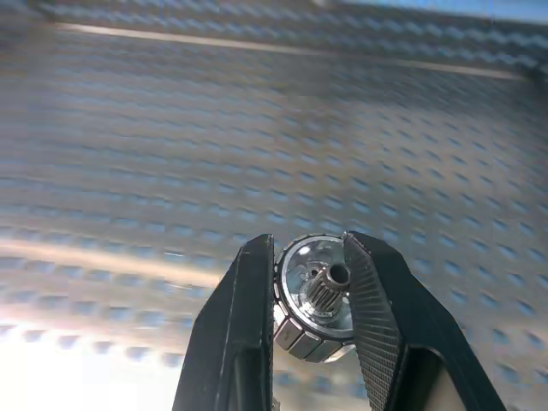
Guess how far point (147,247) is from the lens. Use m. 0.190
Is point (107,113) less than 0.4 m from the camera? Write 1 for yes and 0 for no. 1
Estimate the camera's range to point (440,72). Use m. 0.306
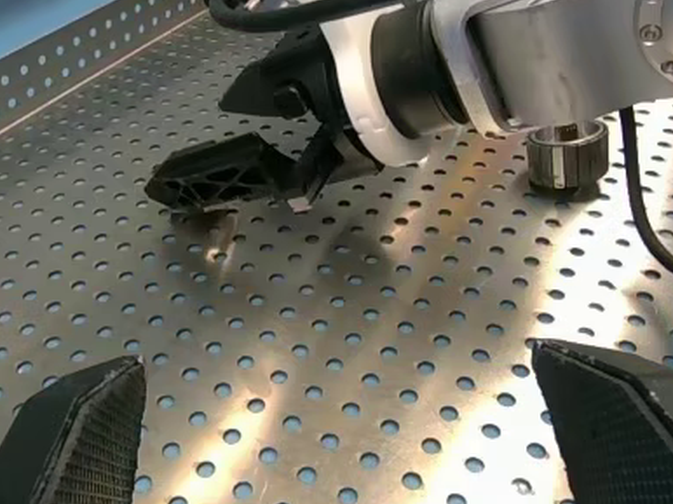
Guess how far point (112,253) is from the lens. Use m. 0.317
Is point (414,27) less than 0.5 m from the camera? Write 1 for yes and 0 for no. 1
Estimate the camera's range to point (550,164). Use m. 0.338
